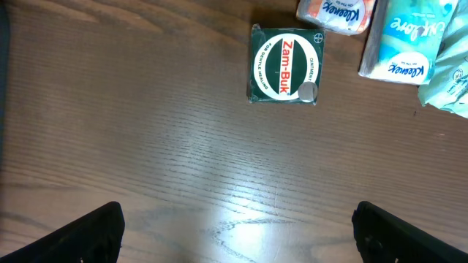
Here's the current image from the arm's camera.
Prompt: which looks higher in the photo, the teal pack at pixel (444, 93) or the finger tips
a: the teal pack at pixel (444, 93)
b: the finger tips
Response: a

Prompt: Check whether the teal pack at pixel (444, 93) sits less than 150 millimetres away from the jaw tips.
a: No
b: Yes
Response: a

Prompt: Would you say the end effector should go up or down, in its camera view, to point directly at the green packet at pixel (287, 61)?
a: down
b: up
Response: b

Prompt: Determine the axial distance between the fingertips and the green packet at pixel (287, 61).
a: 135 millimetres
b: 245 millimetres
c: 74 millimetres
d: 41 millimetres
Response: a

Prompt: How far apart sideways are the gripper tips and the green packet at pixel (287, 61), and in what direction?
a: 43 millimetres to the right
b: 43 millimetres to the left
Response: a

